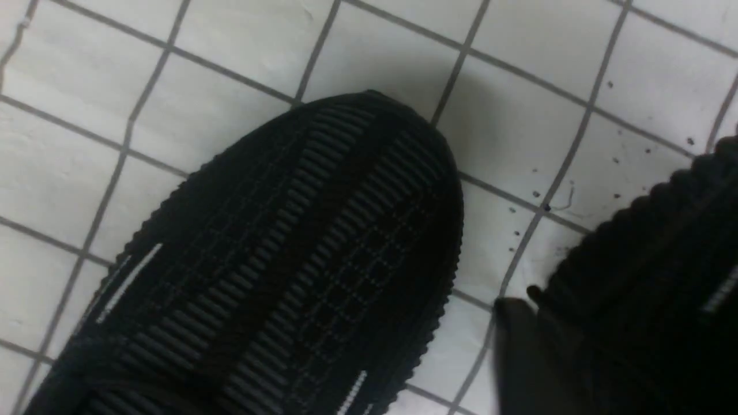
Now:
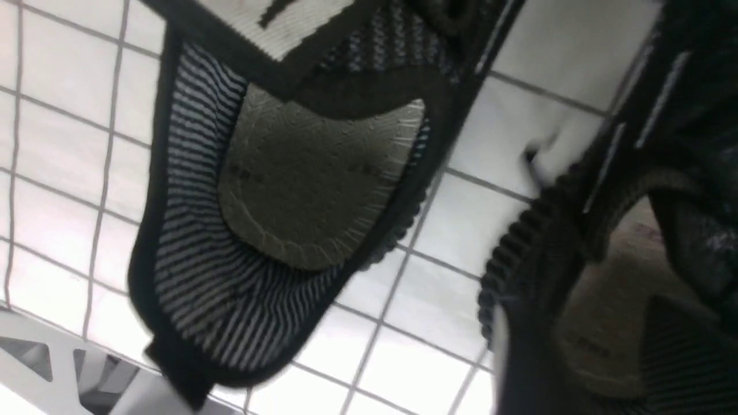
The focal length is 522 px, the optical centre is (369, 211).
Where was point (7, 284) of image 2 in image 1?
out of view
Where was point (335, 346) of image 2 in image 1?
out of view
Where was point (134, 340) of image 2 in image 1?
out of view
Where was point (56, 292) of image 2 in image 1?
out of view
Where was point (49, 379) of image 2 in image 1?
out of view
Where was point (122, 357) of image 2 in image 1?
out of view
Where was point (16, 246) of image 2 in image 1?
out of view
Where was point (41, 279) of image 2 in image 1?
out of view
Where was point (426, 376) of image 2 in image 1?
out of view
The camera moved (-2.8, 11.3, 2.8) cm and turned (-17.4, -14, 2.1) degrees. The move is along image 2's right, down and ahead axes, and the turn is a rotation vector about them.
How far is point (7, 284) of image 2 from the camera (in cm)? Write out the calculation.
Same point in image 1: out of view, so can't triangulate
Depth ≈ 28.7 cm
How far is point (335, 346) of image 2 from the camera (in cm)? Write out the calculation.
Same point in image 1: out of view, so can't triangulate
Depth ≈ 25.2 cm
